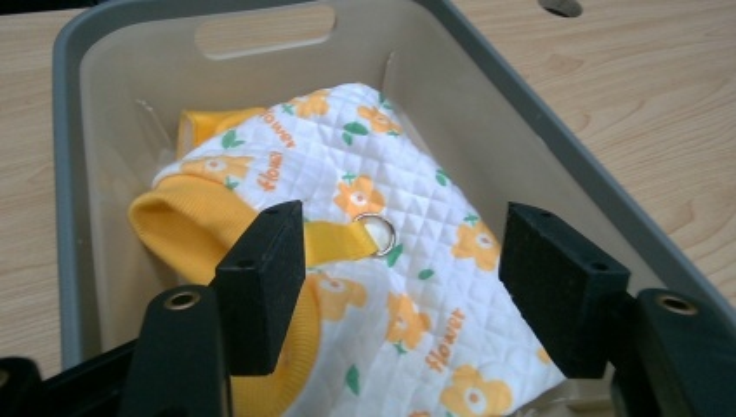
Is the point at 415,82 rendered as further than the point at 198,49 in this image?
Yes

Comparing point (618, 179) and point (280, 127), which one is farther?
point (618, 179)

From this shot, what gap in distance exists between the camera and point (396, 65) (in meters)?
0.263

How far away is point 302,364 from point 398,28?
0.210m

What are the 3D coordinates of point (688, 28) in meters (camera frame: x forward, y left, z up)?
(0.404, -0.345, 0.195)

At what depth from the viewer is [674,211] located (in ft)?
0.868

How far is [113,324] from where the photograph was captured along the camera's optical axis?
0.120 m

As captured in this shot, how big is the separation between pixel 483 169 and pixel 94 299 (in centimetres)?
19.1

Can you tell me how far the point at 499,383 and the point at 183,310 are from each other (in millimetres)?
137

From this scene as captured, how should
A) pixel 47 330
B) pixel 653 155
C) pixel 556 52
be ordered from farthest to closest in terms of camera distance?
1. pixel 556 52
2. pixel 653 155
3. pixel 47 330

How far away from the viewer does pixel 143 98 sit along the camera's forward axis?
0.685ft

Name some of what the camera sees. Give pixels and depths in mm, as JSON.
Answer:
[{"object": "grey plastic bin", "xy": [528, 113], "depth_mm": 179}, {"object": "quilted flowered garment", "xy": [382, 261], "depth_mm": 196}]

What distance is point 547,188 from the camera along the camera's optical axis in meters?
0.179

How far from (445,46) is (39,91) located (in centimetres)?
27.3

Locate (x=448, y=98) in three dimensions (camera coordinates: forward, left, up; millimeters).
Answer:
(234, -50, 69)

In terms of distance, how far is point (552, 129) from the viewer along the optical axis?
16.8cm

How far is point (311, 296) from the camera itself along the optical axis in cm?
14.1

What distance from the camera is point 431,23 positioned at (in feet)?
0.743
